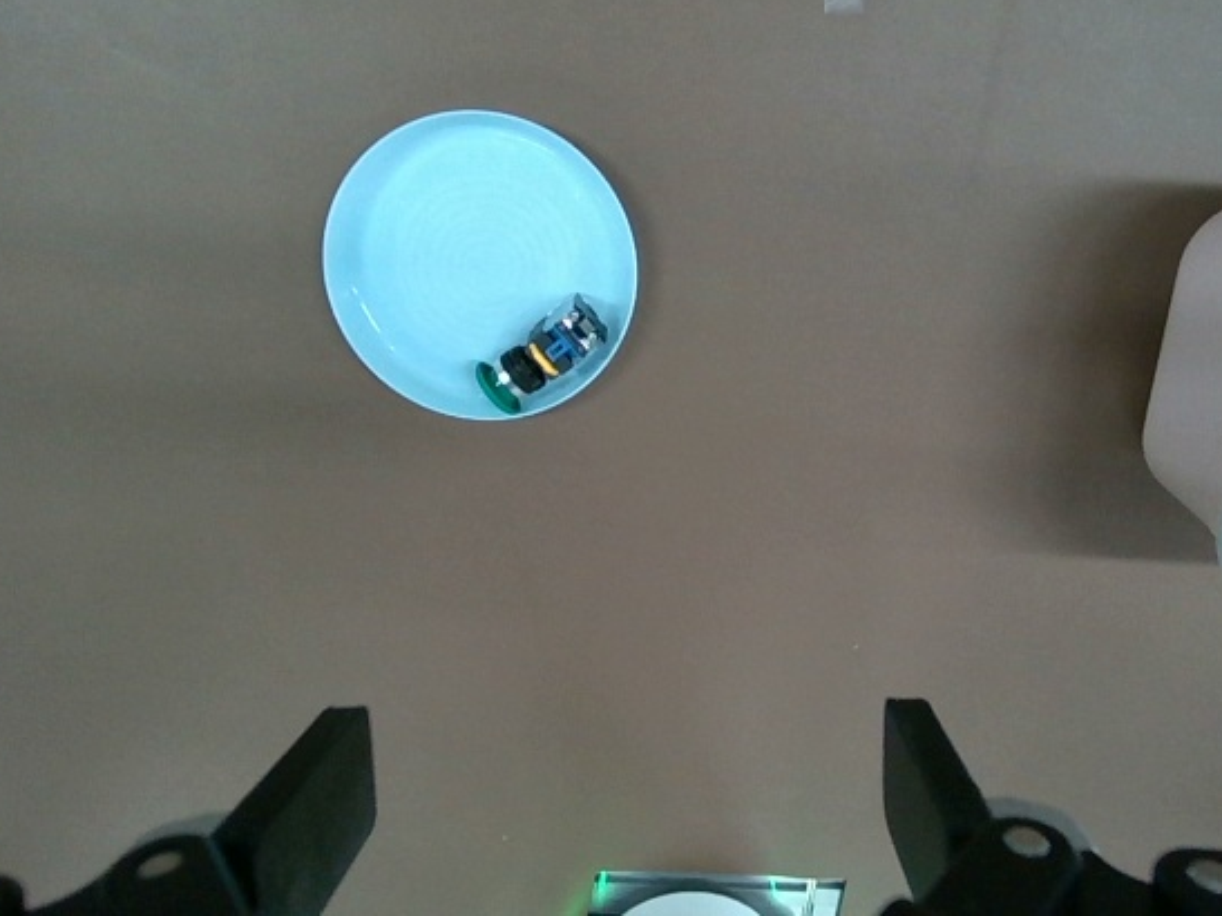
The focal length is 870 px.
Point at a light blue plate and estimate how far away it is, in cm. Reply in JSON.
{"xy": [470, 222], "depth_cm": 52.3}
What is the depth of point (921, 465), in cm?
58.0
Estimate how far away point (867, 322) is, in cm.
55.1
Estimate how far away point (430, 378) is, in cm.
54.9
